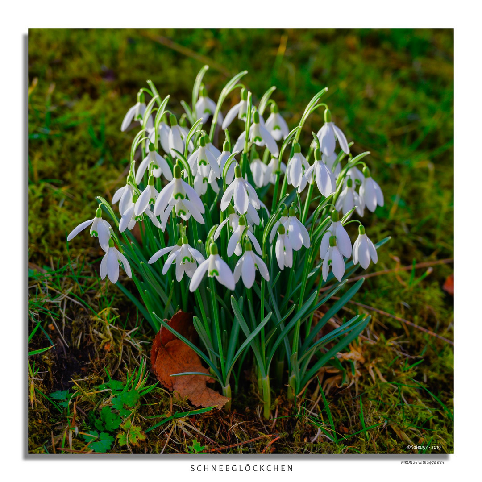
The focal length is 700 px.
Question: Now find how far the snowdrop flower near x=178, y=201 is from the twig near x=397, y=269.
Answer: 19.7 cm.

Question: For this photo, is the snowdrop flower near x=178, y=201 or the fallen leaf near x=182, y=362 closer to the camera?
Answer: The snowdrop flower.

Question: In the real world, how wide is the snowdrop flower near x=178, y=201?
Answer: 2.4 cm.

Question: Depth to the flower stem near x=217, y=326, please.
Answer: 35.3 cm.

